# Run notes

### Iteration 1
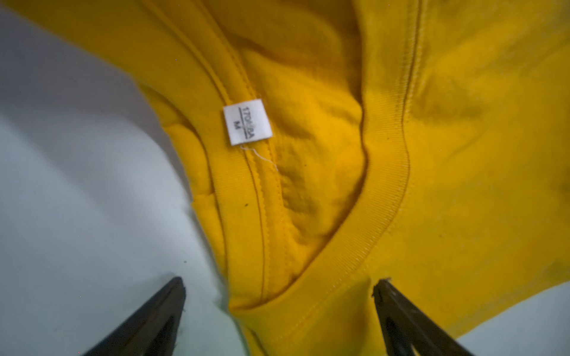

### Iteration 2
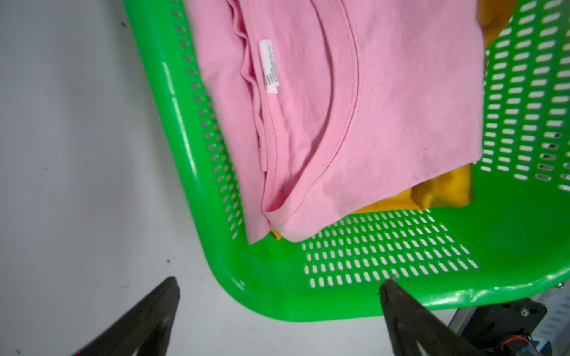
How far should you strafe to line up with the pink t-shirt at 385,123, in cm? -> right by 8.4 centimeters
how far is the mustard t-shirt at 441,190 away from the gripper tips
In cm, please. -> around 17.7 centimeters
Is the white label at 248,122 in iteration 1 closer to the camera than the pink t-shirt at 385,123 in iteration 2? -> yes
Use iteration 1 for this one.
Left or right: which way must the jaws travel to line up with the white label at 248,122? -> left
